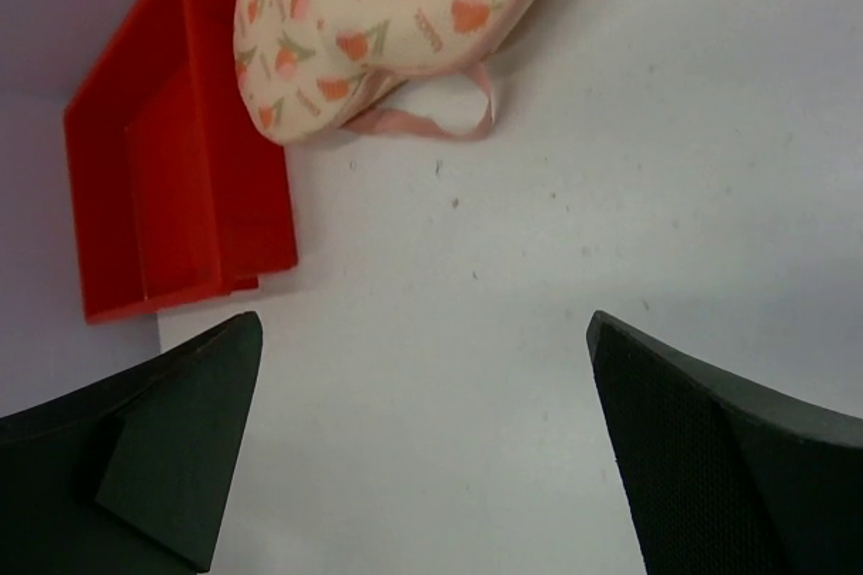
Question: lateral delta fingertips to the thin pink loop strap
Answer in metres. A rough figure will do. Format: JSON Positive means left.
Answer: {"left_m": 0.03}

